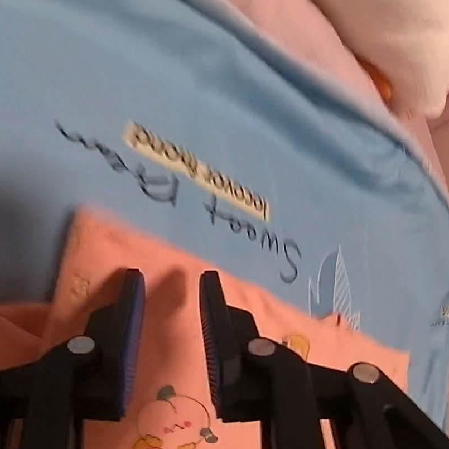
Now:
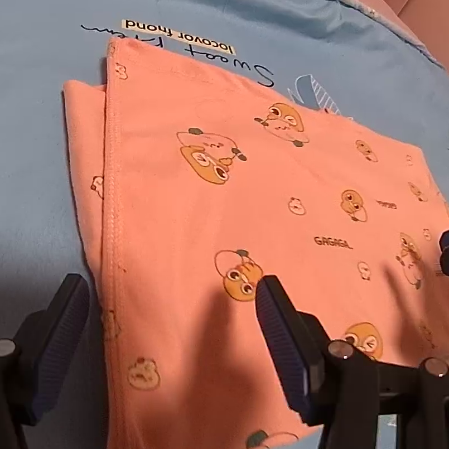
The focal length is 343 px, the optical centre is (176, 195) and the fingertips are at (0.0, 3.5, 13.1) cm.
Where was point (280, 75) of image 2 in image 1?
[307, 257]
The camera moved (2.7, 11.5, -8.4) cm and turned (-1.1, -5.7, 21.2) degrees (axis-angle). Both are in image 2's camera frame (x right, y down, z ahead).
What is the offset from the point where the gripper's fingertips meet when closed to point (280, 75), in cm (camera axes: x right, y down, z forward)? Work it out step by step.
Match in image 1: (307, 257)
Lens distortion: too large to triangulate
Depth ≈ 31.3 cm
Right of the camera ≈ 10.2 cm
Down from the camera ≈ -11.9 cm
Offset = (right, down, depth) − fingertips = (10.2, -11.9, 31.3) − (0.0, 3.5, 13.1) = (10.2, -15.4, 18.2) cm
Between the fingers? no
